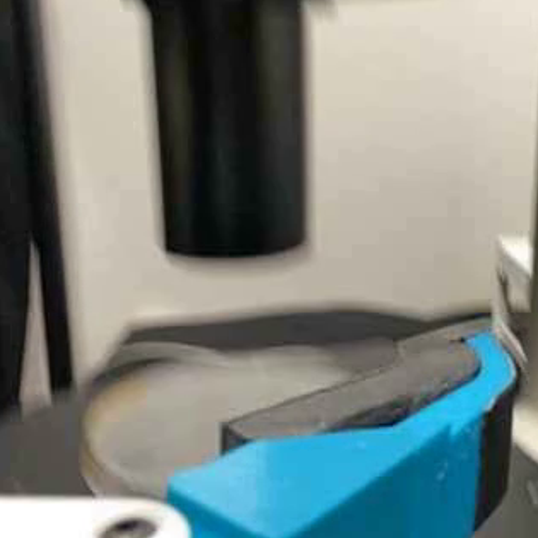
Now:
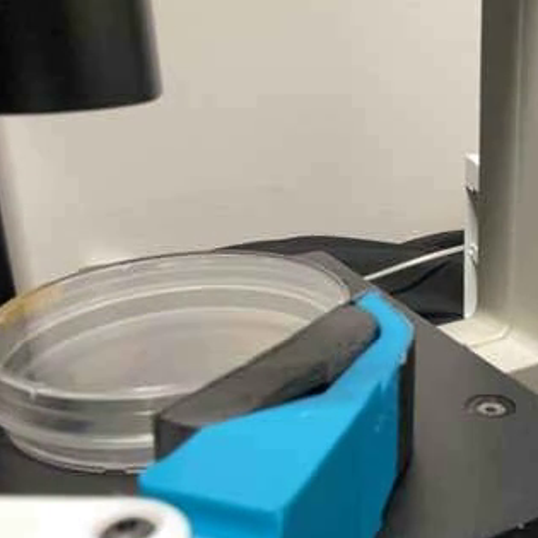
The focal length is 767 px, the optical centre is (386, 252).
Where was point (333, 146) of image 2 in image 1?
[375, 222]
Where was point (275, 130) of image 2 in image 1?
[323, 205]
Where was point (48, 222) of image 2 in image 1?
[107, 278]
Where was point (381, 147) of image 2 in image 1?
[419, 226]
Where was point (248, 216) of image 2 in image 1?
[291, 282]
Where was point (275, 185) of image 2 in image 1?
[319, 255]
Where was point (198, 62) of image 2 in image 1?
hidden
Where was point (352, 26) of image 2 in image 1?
[400, 115]
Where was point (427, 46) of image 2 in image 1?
[468, 137]
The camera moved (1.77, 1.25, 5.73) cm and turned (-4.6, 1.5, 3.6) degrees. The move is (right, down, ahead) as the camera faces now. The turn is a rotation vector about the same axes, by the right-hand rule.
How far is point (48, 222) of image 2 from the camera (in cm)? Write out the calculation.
In image 1: (107, 278)
Lens distortion: small
Without the rotation = (107, 278) rotated by (4.6, -1.5, -3.6) degrees = (84, 235)
Disparity in x = 84 - 48 = 36 px
Pixels from centre = 84 - 386 = -302 px
Depth = (focal length * move right - pixels from centre * move ahead) / disparity = (767 * 1.77 - (-302) * 5.73) / 36 = (1357.59 - (-1730.46)) / 36 = 3088.05 / 36 = 85.8 cm
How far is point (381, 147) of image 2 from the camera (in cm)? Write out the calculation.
In image 1: (419, 226)
Lens distortion: small
Without the rotation = (419, 226) rotated by (4.6, -1.5, -3.6) degrees = (395, 163)
Disparity in y = 163 - 147 = 16 px
Pixels from centre = 163 - 252 = -89 px
Depth = (focal length * move down - pixels from centre * move ahead) / disparity = (767 * 1.25 - (-89) * 5.73) / 16 = (958.75 - (-509.97)) / 16 = 1468.72 / 16 = 91.8 cm
